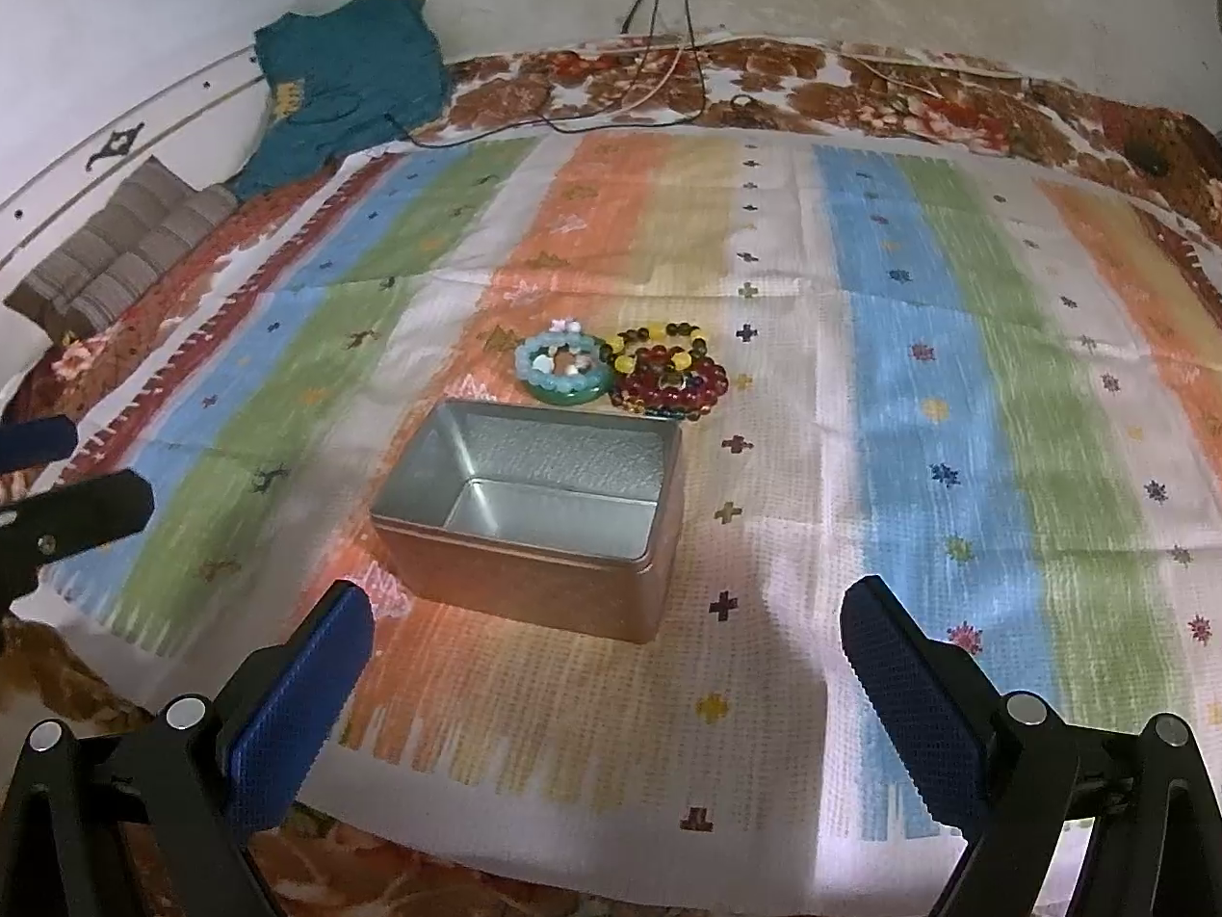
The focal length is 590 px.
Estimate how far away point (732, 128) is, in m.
0.765
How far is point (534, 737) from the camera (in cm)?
24.3
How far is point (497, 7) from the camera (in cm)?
97.7
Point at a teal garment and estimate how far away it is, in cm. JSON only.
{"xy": [364, 74], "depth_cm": 90.7}
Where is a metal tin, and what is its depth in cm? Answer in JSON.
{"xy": [508, 510], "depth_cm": 34.7}
